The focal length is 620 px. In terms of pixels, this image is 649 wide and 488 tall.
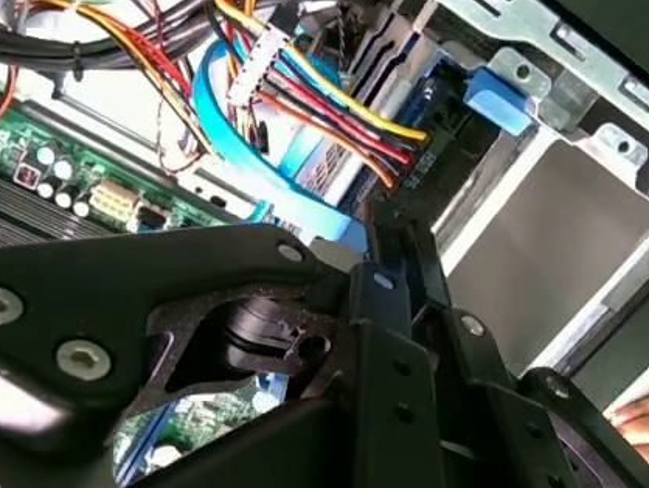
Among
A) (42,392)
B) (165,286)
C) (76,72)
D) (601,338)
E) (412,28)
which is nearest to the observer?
(42,392)

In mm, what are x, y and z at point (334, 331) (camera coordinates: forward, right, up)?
(115, 2, -17)

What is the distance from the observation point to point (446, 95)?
163mm

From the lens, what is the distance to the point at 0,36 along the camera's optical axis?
226 mm

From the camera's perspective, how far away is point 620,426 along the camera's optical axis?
406mm

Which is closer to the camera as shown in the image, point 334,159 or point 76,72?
point 334,159

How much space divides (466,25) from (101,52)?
0.151 metres

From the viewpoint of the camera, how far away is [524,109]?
15.8 centimetres

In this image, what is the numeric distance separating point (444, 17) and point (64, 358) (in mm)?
146

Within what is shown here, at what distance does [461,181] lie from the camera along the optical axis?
0.565 feet

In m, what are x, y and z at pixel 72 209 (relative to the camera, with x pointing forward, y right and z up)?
(0.312, -0.126, 0.017)

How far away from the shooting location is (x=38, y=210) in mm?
311

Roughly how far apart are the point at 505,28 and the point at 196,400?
0.300 meters

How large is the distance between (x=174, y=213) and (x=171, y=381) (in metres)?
0.230

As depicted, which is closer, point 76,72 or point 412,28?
point 412,28

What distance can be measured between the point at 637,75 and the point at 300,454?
0.402 ft

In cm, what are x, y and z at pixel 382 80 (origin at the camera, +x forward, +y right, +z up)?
(20.4, 1.9, 5.3)

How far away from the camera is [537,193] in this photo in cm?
27.3

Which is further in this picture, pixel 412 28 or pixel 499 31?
pixel 412 28

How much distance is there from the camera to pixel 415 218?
16.5cm

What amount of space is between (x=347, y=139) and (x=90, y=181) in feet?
0.628

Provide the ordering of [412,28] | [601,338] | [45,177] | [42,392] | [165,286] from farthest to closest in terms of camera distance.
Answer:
1. [45,177]
2. [412,28]
3. [601,338]
4. [165,286]
5. [42,392]

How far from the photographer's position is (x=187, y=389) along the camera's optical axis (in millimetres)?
103
